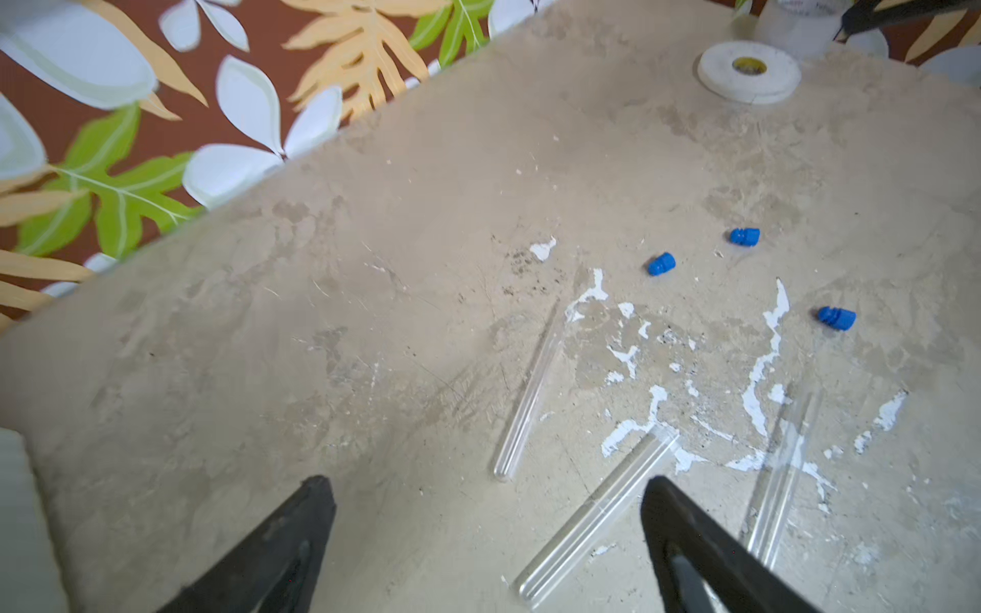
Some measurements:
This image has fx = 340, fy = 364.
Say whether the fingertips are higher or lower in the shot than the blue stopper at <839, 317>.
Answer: lower
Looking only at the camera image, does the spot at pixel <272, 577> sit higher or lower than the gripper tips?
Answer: lower
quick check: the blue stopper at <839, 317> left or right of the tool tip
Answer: right
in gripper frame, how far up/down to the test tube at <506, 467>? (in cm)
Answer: down: 13.3 centimetres
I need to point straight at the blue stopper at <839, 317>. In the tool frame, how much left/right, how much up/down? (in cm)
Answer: right: 29.0 centimetres; down: 5.1 centimetres
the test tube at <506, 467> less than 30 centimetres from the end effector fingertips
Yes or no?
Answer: yes
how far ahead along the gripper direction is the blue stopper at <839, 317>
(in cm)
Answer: 18.5 centimetres
